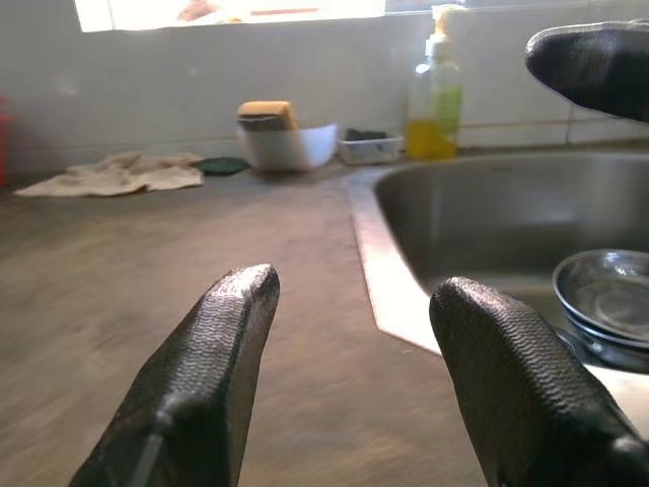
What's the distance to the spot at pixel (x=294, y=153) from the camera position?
Somewhere near 53.0 centimeters.
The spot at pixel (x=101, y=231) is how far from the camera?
The depth is 38.3 centimeters.
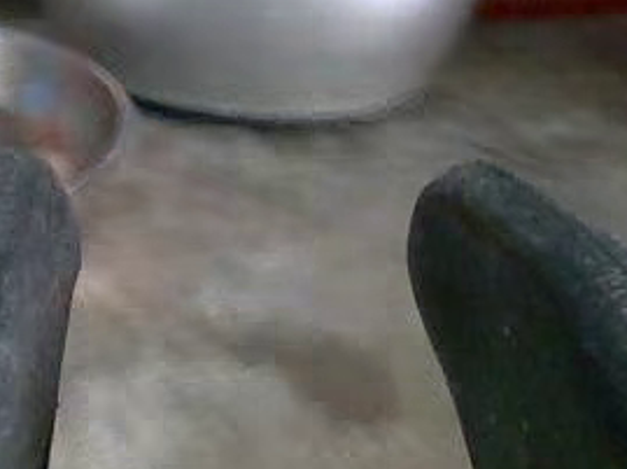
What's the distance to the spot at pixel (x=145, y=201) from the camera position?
Somewhere near 32.0 centimeters.
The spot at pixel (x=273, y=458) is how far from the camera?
The depth is 22.8 centimeters.
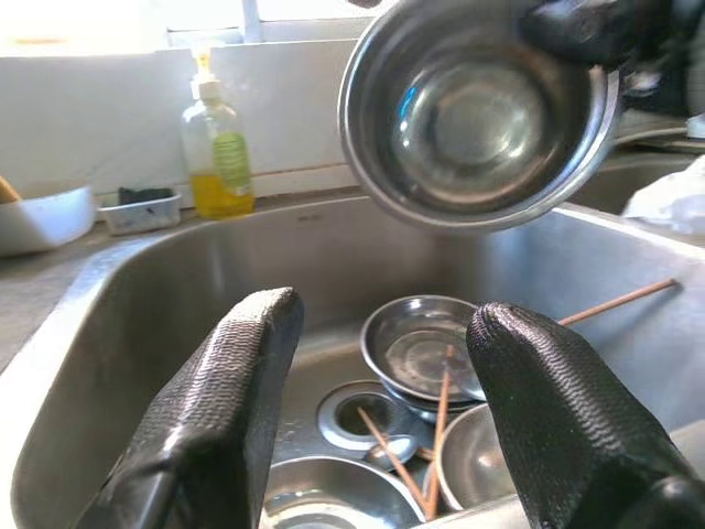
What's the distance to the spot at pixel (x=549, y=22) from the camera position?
Somewhere near 21.2 centimeters.
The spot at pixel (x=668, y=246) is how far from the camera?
The depth is 37.0 centimeters.
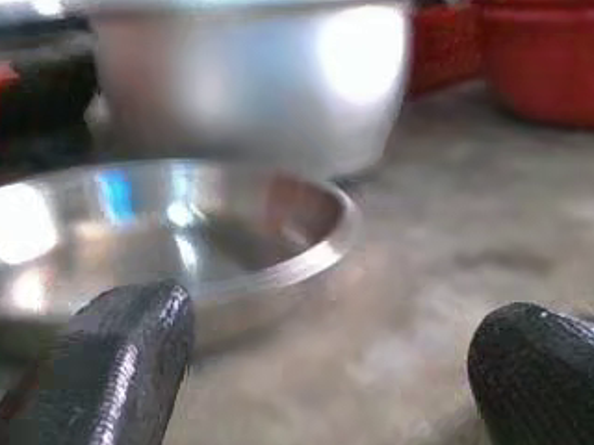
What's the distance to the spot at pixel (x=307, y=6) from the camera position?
Somewhere near 40.9 centimeters.
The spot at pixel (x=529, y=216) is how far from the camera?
The depth is 41.6 centimeters.
